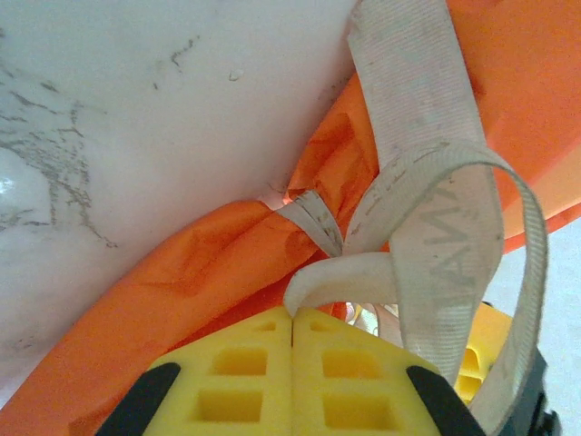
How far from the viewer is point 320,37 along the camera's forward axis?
0.09m

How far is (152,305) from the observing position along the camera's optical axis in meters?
0.10

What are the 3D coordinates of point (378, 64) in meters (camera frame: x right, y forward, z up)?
(0.023, 0.092, 0.039)

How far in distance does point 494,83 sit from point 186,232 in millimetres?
91

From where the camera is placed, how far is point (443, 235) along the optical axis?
8.4cm

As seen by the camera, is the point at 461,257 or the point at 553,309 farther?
the point at 553,309

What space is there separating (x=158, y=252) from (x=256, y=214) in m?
0.03

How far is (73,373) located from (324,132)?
94 mm

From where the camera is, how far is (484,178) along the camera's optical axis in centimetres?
7.9

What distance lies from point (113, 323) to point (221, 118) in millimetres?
62

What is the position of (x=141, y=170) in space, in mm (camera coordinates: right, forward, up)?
(-37, 89, 12)

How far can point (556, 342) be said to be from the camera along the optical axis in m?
0.58

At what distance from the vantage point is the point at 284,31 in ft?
0.28

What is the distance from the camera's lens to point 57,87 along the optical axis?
64mm

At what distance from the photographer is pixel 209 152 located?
99mm

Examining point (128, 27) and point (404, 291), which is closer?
point (128, 27)

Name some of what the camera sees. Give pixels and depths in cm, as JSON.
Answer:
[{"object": "ribbon", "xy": [427, 218], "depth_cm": 8.4}, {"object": "orange bag", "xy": [172, 272], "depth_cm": 10.1}]
